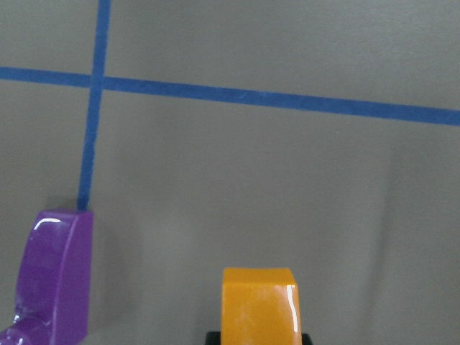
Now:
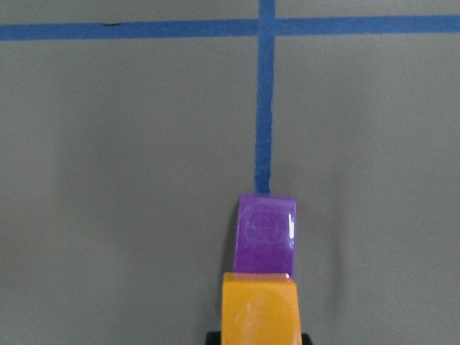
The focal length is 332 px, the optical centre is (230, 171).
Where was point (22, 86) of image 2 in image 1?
out of view
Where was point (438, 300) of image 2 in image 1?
hidden
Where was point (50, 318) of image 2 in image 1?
out of view
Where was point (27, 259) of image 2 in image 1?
out of view
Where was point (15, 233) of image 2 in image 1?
out of view
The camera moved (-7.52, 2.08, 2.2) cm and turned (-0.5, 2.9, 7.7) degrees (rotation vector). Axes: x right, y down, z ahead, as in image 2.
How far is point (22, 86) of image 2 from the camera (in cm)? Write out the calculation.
Same point in image 1: out of view, so can't triangulate
Depth ≈ 21.4 cm
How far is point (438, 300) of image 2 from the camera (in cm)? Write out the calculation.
Same point in image 1: hidden, so can't triangulate
Depth ≈ 19.5 cm
